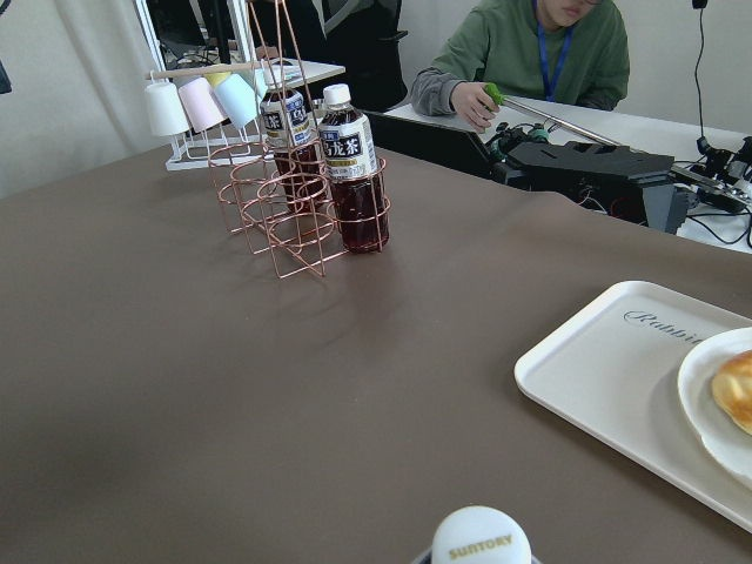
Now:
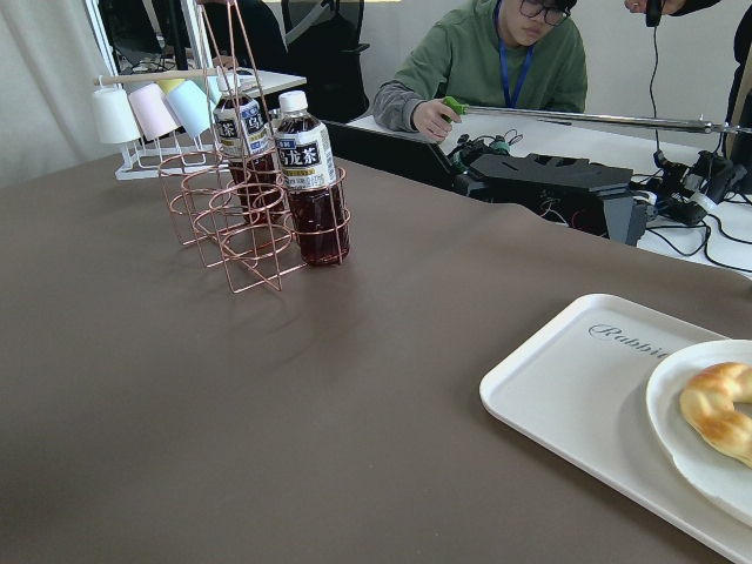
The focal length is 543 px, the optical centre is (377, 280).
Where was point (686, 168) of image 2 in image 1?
[731, 154]
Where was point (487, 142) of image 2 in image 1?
[525, 130]
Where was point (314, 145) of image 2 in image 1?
[356, 136]
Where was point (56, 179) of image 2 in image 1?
[111, 170]
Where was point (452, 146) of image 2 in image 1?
[491, 134]
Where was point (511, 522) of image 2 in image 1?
[543, 494]
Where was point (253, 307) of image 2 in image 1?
[298, 291]
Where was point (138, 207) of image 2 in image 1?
[188, 196]
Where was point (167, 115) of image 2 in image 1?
[214, 108]
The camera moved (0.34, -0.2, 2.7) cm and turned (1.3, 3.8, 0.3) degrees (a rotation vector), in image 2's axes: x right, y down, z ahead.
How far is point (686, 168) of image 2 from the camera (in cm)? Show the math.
Same point in image 1: (731, 154)
Lens distortion: small
Corrected for the turn = (731, 154) rotated by (-1.3, -3.8, -0.3) degrees = (680, 170)
Disparity in x = 680 − 686 = -6 px, too small to triangulate
Depth by eye ≈ 94.5 cm
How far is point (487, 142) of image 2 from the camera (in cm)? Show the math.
Same point in image 1: (525, 130)
Lens distortion: small
Corrected for the turn = (525, 130) rotated by (-1.3, -3.8, -0.3) degrees = (485, 145)
Disparity in y = 145 − 142 = 3 px, too small to triangulate
Depth by eye ≈ 108.0 cm
